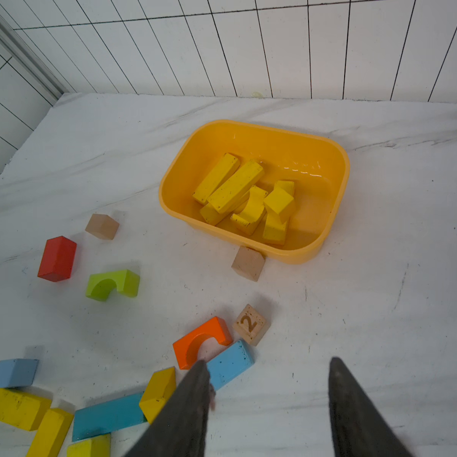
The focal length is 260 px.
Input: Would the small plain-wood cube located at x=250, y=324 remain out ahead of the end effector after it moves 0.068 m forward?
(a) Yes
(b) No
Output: a
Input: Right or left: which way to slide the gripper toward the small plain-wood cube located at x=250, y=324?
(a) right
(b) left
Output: b
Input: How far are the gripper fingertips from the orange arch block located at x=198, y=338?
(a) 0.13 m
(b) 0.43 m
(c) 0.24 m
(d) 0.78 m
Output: c
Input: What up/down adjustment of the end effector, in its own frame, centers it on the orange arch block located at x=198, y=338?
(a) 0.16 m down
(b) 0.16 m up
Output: a
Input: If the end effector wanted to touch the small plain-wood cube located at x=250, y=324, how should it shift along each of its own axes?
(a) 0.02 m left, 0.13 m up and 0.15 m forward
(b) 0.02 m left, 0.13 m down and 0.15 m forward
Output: b
